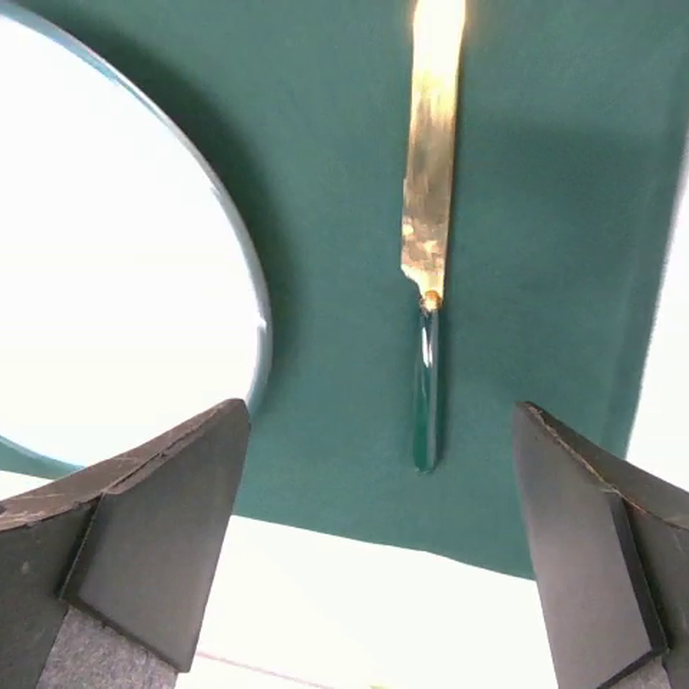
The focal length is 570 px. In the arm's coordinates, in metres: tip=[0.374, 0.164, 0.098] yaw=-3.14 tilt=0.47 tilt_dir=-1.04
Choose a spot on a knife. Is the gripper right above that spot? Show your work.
Knife: pixel (438, 22)
Where the gripper would land: (432, 305)
Gap right in the picture: about 0.000 m
Gap up in the picture: about 0.094 m
Picture right, in the arm's axes = (cos(yaw), sin(yaw)) = (cos(-3.14), sin(-3.14)) = (-1.000, -0.002)
Picture up, in the arm's axes = (-sin(yaw), cos(yaw)) = (0.002, -1.000)
Move = gap right * picture right + gap up * picture up = 0.000 * (-1.000, -0.002) + 0.094 * (0.002, -1.000) = (0.000, -0.094) m
Target = tip + move = (0.374, 0.164) + (0.000, -0.094) = (0.374, 0.070) m
Distance to move = sqrt(0.000^2 + (-0.094)^2) = 0.094 m
Lined up (within 0.02 m)? 0.094 >= 0.02, so no
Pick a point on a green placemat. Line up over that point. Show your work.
Green placemat: pixel (289, 89)
Where the gripper would land: (432, 305)
Gap right in the picture: about -0.052 m
Gap up in the picture: about 0.074 m
Picture right, in the arm's axes = (cos(yaw), sin(yaw)) = (cos(-3.14), sin(-3.14)) = (-1.000, -0.002)
Picture up, in the arm's axes = (-sin(yaw), cos(yaw)) = (0.002, -1.000)
Move = gap right * picture right + gap up * picture up = -0.052 * (-1.000, -0.002) + 0.074 * (0.002, -1.000) = (0.052, -0.074) m
Target = tip + move = (0.374, 0.164) + (0.052, -0.074) = (0.426, 0.090) m
Distance to move = sqrt(0.052^2 + (-0.074)^2) = 0.090 m
Lined up before moving (within 0.02 m)? 0.090 >= 0.02, so no
